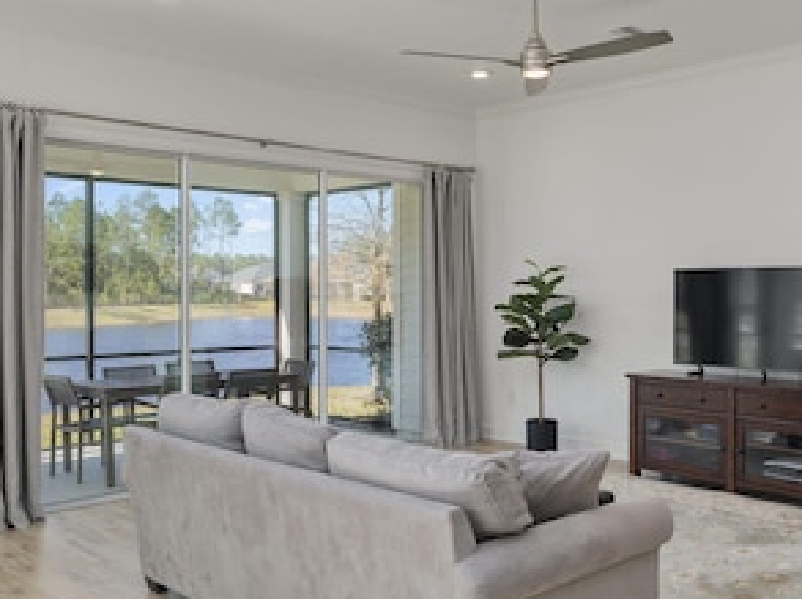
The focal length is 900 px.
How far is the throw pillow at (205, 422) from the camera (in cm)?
387.1
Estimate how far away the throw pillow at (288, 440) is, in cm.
340.4
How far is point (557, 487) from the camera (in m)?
2.980
